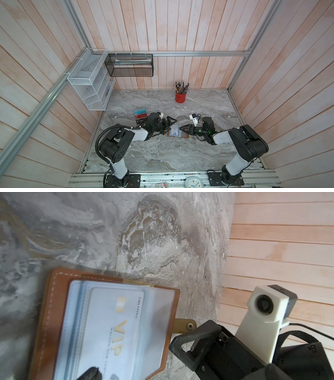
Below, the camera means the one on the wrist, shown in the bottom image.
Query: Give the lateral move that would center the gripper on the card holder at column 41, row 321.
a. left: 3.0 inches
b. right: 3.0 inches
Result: a. left: 3.0 inches
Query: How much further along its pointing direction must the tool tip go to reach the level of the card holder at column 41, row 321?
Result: 0.4 inches
